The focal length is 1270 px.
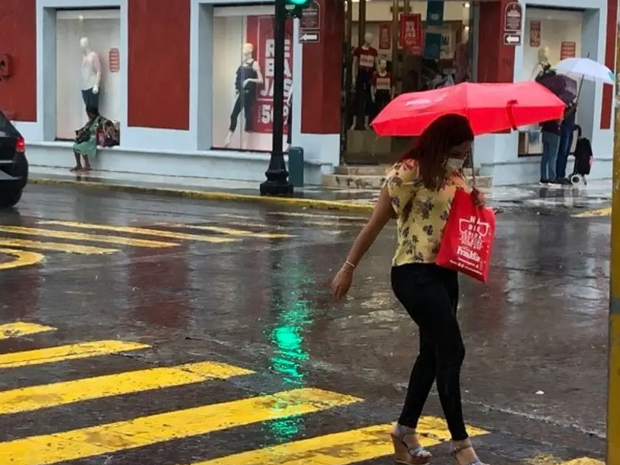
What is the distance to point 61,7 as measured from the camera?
90.7ft

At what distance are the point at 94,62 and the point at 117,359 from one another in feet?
64.1

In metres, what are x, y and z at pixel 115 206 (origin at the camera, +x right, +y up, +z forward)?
(-3.09, 0.42, 20.13)

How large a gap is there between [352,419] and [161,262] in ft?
21.3

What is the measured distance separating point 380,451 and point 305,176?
1722 centimetres

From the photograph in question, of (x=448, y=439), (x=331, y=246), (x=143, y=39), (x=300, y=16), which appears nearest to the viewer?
(x=448, y=439)

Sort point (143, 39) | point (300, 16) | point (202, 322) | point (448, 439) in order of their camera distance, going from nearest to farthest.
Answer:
point (448, 439) < point (202, 322) < point (300, 16) < point (143, 39)

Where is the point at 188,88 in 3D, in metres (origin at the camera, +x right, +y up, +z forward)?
(-2.43, 2.89, 25.44)

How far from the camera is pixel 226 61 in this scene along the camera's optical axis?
25537mm

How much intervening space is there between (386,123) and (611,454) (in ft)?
13.5

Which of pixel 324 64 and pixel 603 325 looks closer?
pixel 603 325

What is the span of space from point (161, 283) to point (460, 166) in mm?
6157

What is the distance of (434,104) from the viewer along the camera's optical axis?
8318mm

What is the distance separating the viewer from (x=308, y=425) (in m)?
7.14

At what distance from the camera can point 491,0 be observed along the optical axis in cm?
2322

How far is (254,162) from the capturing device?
962 inches

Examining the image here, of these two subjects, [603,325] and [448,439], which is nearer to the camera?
[448,439]

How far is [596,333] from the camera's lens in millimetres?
9900

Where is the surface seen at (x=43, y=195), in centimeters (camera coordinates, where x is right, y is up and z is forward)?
(-459, 63, 2181)

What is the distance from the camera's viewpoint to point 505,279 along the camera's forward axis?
41.3 feet

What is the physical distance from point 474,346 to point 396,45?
1611 centimetres

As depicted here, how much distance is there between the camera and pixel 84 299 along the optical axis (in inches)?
439

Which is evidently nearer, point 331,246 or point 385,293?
point 385,293
